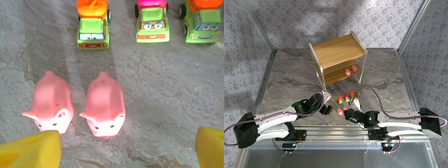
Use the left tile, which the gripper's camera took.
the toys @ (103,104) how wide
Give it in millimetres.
Roughly 31 millimeters.
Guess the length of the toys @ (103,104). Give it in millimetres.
Roughly 45 millimeters.
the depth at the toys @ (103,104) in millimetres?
Roughly 149 millimeters.
